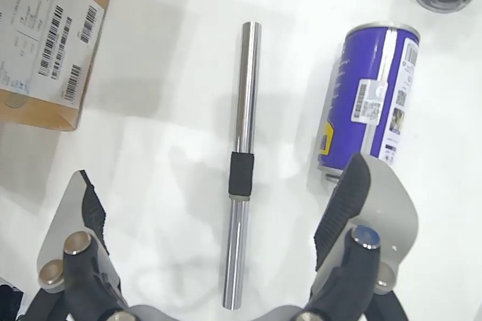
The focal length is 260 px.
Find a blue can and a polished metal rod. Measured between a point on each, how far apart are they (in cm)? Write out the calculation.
Blue can: at (369, 93), depth ≈ 15.3 cm
Polished metal rod: at (244, 87), depth ≈ 20.8 cm
Difference in the image plane ≈ 7.3 cm
Depth difference = 20.8 - 15.3 = 5.5 cm
Total distance = sqrt(difference in the image plane^2 + depth difference^2) = sqrt(7.3^2 + 5.5^2) = 9.1 cm
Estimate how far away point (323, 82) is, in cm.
19.9
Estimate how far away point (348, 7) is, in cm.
19.4
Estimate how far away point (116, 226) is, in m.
0.244
